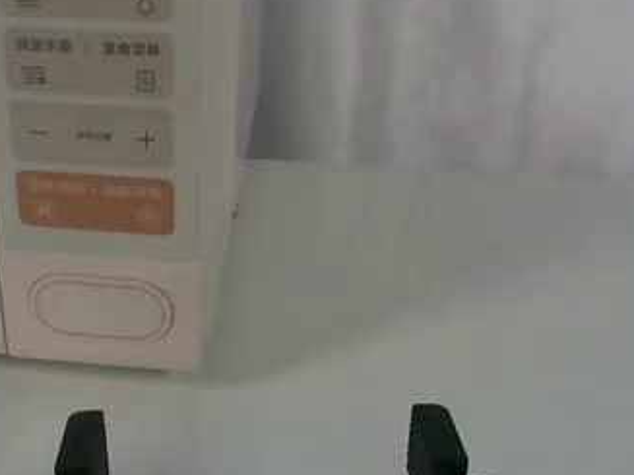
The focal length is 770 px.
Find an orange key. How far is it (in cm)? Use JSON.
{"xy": [95, 204], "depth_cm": 28.1}
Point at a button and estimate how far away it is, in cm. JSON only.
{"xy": [103, 307], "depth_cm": 30.0}
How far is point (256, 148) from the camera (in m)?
0.624
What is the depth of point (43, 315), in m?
0.305
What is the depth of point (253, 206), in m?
0.477
